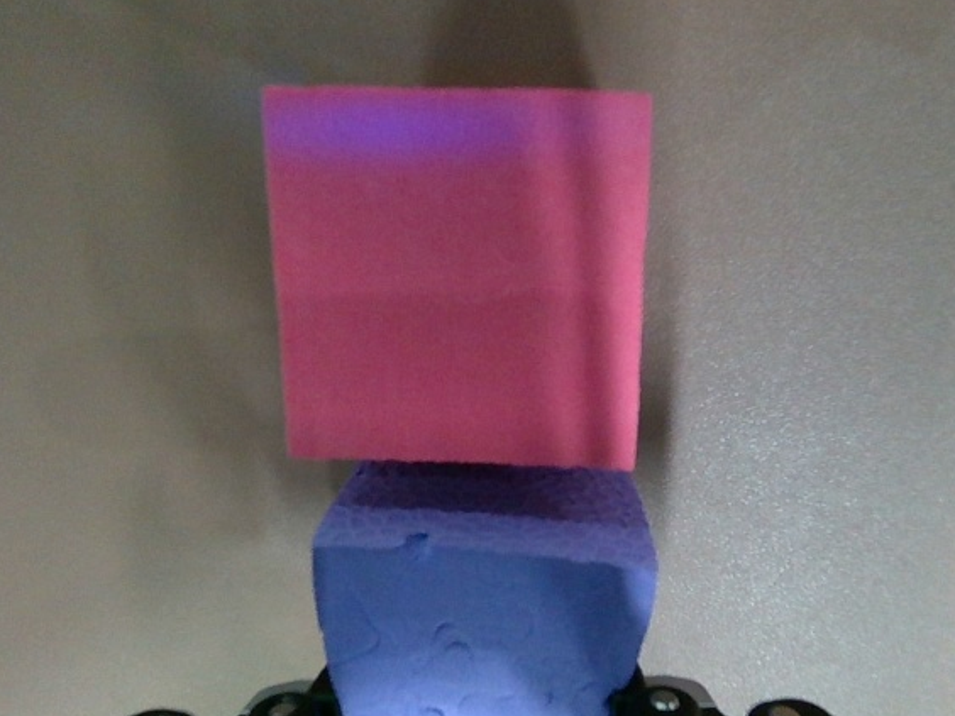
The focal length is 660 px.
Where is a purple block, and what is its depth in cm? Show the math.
Pixel: (485, 593)
Opposite edges: (324, 633), (644, 633)
Size in the image = 644 - 324 = 320 px
Real size ≈ 5.6 cm
Depth = focal length · real size / size in the image = 660 · 5.6 / 320 = 11.5 cm
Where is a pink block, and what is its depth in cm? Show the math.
Pixel: (458, 229)
Opposite edges: (446, 460), (458, 89)
Size in the image = √((458 - 446)² + (460 - 89)²) = 371 px
Real size ≈ 5.7 cm
Depth = focal length · real size / size in the image = 660 · 5.7 / 371 = 10.1 cm
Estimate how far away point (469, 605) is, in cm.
11.2
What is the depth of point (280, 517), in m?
0.183
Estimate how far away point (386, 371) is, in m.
0.105
